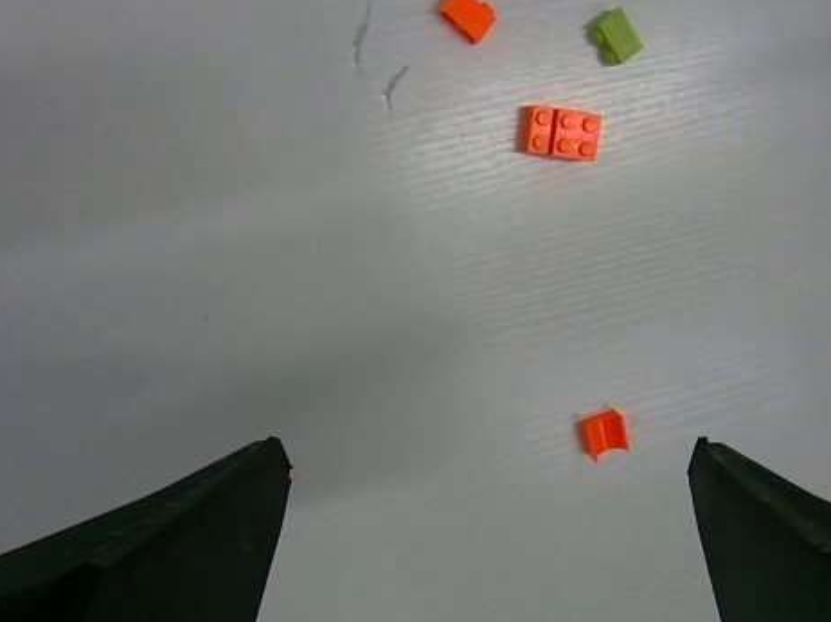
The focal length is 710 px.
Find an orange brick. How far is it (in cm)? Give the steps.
Location: (576, 126)
Endpoints: (573, 159), (580, 111)
Span in the image = sqrt((580 - 573)**2 + (159 - 111)**2) = 49 px
True span ~ 1.6 cm
Depth = focal length * true span / span in the image = 710 * 1.6 / 49 = 23.2 cm
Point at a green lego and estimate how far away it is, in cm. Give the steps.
Location: (612, 35)
Endpoints: (601, 14), (627, 59)
Span in the image = sqrt((627 - 601)**2 + (59 - 14)**2) = 52 px
True span ~ 1.7 cm
Depth = focal length * true span / span in the image = 710 * 1.7 / 52 = 23.2 cm
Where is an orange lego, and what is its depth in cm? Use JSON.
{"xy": [464, 9], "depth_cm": 22.6}
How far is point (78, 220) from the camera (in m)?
0.218
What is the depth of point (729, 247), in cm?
28.3
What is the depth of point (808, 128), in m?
0.277
